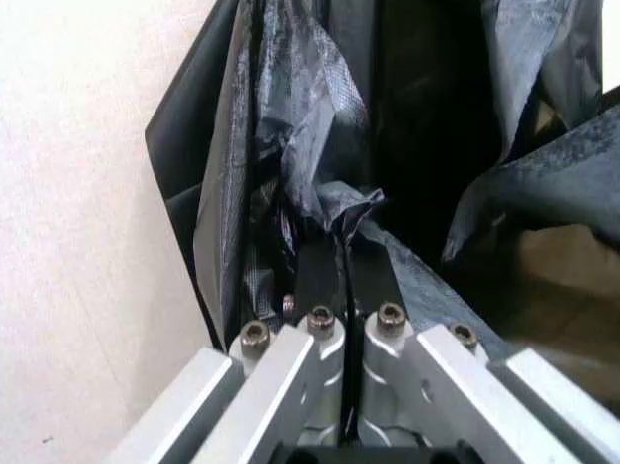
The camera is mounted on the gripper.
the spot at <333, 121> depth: 12.0cm
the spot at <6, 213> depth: 18.5cm
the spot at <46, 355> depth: 21.7cm
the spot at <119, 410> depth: 24.9cm
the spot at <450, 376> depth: 7.0cm
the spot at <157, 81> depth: 19.0cm
